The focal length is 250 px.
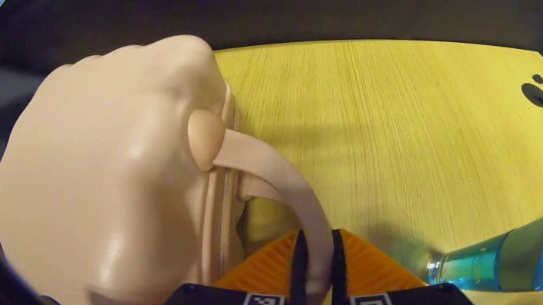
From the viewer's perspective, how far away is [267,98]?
295 millimetres

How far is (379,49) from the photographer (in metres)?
0.30

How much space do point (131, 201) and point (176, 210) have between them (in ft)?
0.09

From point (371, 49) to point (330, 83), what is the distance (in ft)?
0.34

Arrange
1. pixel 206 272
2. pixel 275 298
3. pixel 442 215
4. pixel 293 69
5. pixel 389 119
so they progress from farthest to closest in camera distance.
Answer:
pixel 293 69 → pixel 389 119 → pixel 442 215 → pixel 206 272 → pixel 275 298

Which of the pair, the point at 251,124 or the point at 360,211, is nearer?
the point at 360,211

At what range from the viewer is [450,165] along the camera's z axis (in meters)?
0.20

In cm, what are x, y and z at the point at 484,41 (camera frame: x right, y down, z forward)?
(34.5, -20.0, 25.0)

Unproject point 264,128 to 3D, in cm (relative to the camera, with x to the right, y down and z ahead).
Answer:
(-0.8, -3.0, 27.2)

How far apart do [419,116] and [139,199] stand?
0.27 m

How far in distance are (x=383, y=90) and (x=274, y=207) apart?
0.20 meters

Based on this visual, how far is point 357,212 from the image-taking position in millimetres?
202

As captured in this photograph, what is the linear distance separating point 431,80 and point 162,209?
327 mm

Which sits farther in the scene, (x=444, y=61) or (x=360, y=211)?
(x=444, y=61)

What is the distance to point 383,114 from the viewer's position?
0.815 ft

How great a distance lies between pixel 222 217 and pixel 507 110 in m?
0.35

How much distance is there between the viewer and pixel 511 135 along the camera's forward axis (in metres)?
0.19

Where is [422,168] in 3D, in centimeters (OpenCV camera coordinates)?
(14.5, 2.2, 20.6)

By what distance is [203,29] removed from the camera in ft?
1.08

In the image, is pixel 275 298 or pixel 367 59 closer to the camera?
pixel 275 298

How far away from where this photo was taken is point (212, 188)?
0.462 ft

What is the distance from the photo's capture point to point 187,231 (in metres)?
0.13

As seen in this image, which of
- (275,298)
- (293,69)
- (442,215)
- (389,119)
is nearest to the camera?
(275,298)
